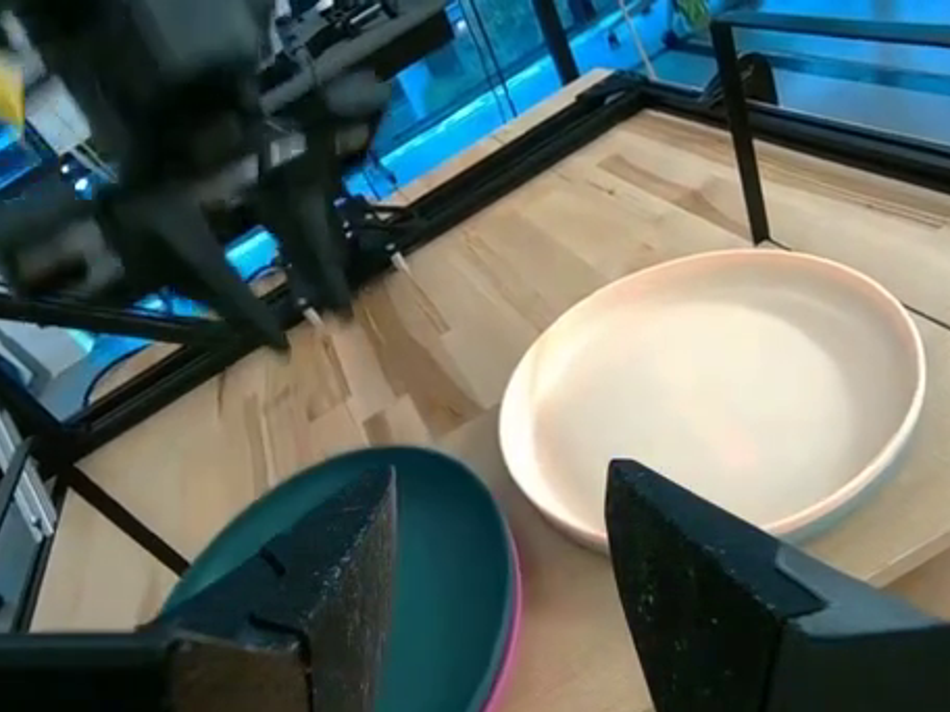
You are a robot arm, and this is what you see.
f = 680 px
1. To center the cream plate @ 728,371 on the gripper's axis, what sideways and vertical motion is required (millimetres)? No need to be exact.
To line the gripper up with the cream plate @ 728,371 in its own frame, it should move 137 millimetres right and 63 millimetres down.
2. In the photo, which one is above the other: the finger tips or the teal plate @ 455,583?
In the photo, the finger tips are above the teal plate @ 455,583.
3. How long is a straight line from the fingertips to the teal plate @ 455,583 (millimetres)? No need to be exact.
The fingertips are 216 millimetres from the teal plate @ 455,583.
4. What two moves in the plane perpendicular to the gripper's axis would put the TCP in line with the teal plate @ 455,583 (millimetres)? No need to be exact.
Aligning the claw with the teal plate @ 455,583 in the gripper's own frame takes 4 millimetres left and 142 millimetres down.
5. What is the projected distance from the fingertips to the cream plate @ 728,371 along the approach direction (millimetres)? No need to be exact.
Looks like 231 millimetres.
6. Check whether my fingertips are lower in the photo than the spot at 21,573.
No.
